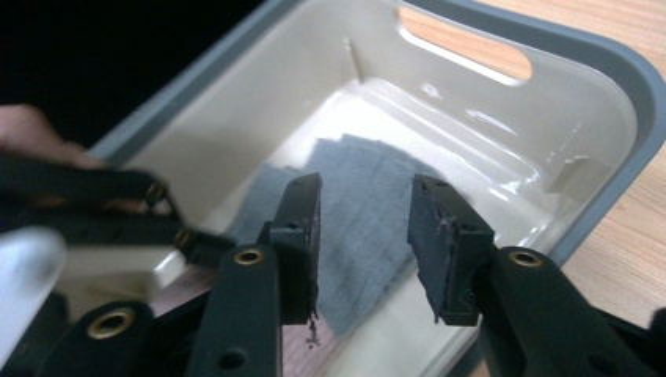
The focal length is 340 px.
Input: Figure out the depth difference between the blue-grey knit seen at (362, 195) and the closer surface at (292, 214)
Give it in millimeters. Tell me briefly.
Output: by 116 millimetres
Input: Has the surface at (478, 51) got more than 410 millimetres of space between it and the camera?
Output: No.
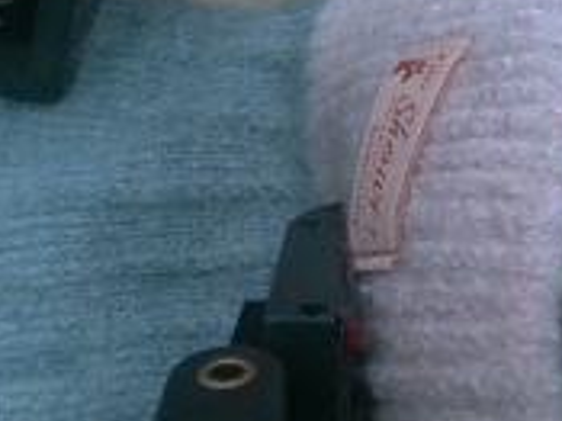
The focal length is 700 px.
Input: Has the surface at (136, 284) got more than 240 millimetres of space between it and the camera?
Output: No.
